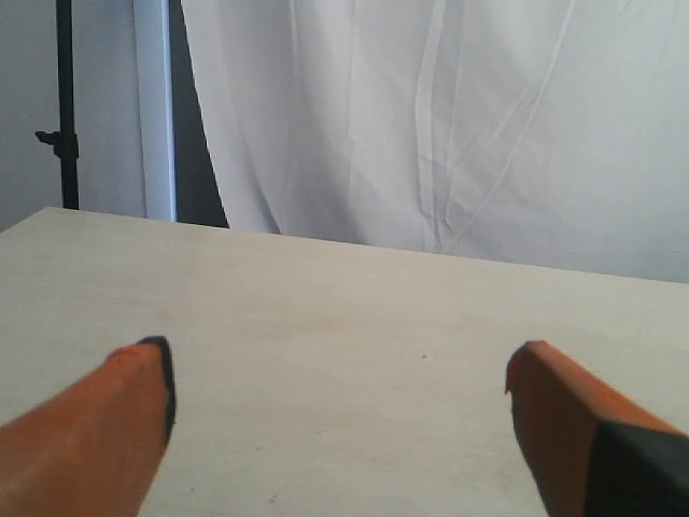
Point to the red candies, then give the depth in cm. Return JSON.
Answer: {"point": null, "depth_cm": null}
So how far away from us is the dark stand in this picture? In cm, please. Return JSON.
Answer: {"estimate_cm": 74.7}
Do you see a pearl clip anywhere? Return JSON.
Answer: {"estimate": false}
